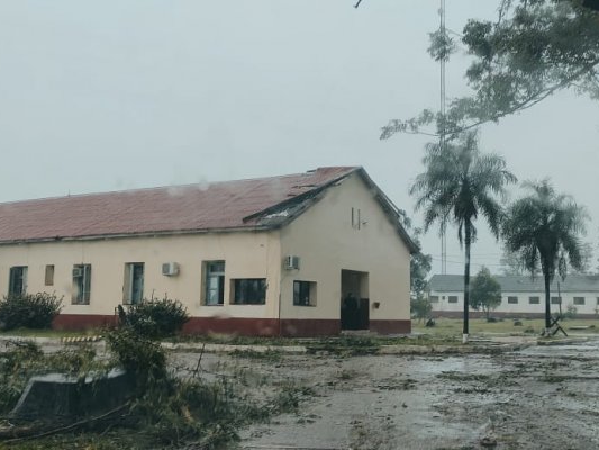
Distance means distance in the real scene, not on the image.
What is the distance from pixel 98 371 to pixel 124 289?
19.2 metres

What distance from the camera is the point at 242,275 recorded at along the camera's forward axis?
77.2ft

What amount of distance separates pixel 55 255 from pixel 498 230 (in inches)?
699

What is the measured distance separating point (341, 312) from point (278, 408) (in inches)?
745

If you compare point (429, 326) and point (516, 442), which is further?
point (429, 326)

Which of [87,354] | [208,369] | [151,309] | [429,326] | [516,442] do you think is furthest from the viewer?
[429,326]

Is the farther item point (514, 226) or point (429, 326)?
point (429, 326)

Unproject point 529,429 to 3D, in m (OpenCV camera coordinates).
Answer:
(2.45, 2.17, 7.46)

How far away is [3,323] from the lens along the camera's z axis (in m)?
25.8

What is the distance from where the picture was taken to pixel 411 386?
11047 mm

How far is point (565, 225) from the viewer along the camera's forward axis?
33.5 metres

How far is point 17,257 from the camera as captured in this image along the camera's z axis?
29.4 metres

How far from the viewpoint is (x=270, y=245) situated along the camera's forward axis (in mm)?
23211

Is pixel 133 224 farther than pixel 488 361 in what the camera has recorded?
Yes

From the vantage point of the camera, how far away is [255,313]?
23.2m

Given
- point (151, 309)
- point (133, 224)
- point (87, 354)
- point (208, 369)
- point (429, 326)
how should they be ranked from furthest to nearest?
point (429, 326)
point (133, 224)
point (151, 309)
point (208, 369)
point (87, 354)

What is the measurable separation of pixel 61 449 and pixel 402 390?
5532mm

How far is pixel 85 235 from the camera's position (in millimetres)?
27224

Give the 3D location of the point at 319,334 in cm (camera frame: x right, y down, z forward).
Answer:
(71, 388, 2476)

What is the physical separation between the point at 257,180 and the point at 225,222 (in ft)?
19.9

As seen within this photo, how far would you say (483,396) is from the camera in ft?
32.3

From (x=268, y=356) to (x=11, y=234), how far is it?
60.2 ft

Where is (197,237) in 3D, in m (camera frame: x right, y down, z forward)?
(-3.58, 0.45, 24.42)
